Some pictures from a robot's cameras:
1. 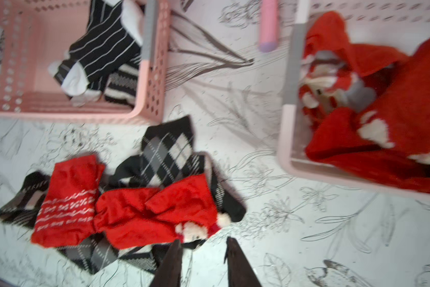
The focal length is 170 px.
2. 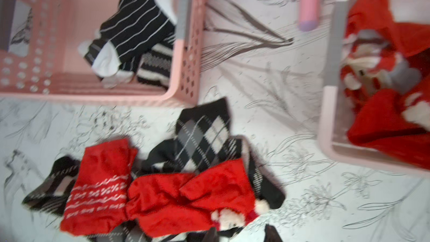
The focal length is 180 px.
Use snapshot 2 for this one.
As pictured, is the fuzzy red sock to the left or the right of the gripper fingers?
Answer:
left
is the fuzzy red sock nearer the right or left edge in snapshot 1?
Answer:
left
